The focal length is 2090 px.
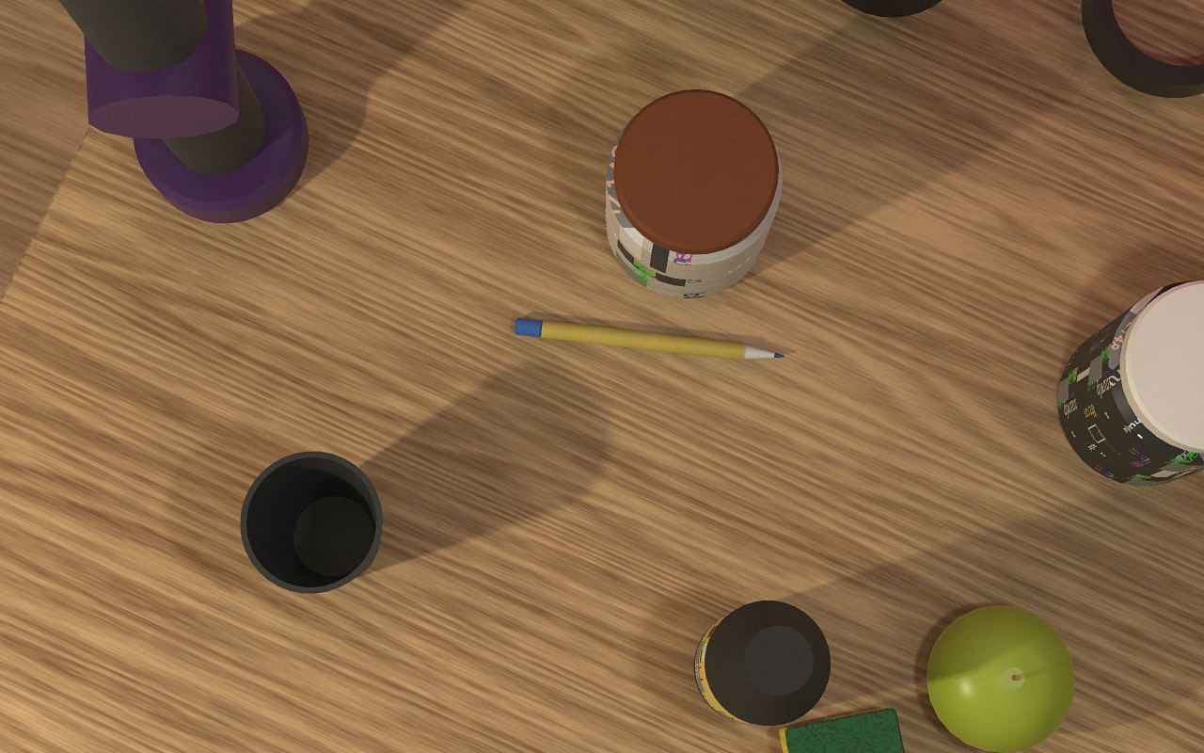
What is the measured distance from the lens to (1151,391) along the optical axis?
964 millimetres

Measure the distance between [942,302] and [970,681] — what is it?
0.686 feet

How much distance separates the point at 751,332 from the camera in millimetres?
1104

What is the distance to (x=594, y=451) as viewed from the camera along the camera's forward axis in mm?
1094

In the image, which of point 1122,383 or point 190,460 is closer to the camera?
point 1122,383

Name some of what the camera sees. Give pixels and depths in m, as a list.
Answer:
- cup (311, 522): 1.083 m
- pen (640, 340): 1.094 m

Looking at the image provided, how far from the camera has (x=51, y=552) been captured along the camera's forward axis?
108.4cm

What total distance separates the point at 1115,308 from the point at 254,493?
461 millimetres

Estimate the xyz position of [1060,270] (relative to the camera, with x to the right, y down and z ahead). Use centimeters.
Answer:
(24.4, -5.6, 111.0)

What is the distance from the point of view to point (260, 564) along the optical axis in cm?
99.3

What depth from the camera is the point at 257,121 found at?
1.061 metres

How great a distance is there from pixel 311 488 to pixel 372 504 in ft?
0.180

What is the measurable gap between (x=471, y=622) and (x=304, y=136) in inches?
10.60

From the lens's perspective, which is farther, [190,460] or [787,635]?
[190,460]

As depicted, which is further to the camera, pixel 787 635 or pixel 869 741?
pixel 869 741

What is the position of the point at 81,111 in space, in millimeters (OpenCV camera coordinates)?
(-503, -256, 2018)

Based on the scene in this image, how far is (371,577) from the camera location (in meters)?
1.083

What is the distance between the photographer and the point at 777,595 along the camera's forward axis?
3.553 feet
